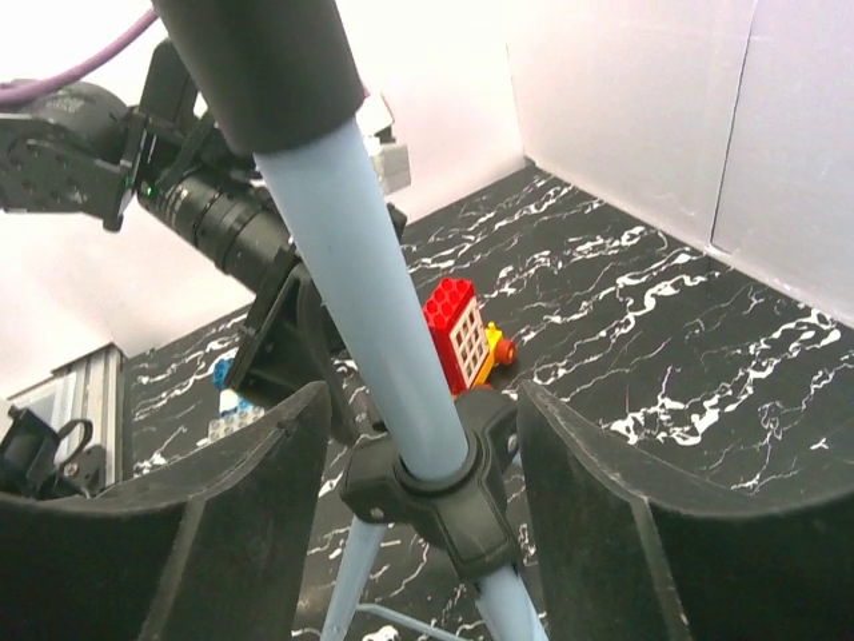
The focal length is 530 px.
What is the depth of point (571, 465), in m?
0.093
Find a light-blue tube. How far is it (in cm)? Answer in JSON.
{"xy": [322, 183], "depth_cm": 10.1}
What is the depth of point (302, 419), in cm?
11.6
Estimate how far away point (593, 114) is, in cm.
70.8
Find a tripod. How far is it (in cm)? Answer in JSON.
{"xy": [300, 76], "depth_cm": 9.1}
